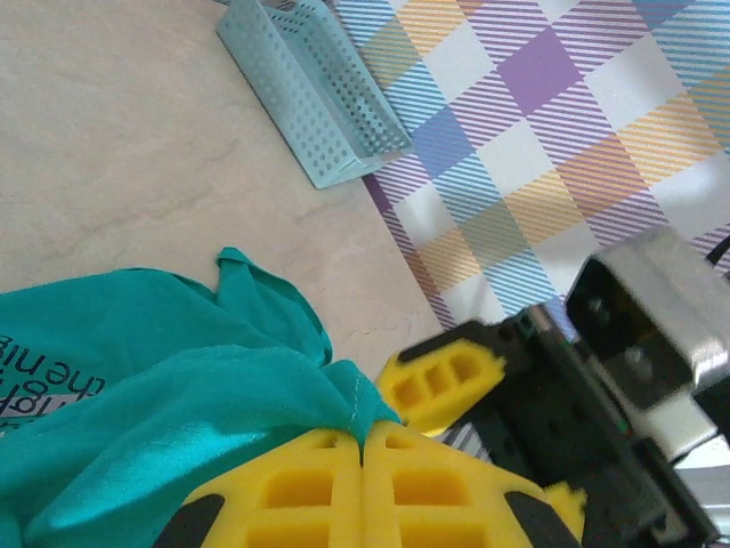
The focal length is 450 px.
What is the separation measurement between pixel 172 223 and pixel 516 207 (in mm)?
508

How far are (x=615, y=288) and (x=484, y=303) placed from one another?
0.647 metres

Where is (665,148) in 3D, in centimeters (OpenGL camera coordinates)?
(40.6, 16.7, -58.6)

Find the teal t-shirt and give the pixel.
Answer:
(172, 378)

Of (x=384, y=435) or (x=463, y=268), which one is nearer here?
(x=384, y=435)

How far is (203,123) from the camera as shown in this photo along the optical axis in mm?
519

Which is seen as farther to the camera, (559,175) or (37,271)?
(559,175)

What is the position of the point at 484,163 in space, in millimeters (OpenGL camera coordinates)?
(200, 178, -712)

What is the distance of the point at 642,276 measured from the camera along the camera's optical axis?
0.123m

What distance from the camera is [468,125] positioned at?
711mm

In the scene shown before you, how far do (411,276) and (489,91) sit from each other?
1.016 feet

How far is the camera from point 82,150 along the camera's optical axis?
0.391m

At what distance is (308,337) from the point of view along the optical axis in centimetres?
45.2

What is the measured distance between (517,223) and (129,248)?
55.4cm

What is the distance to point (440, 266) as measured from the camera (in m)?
0.786

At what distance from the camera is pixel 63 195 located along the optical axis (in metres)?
0.361

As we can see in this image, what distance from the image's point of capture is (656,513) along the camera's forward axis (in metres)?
0.137

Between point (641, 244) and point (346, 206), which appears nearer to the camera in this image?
point (641, 244)
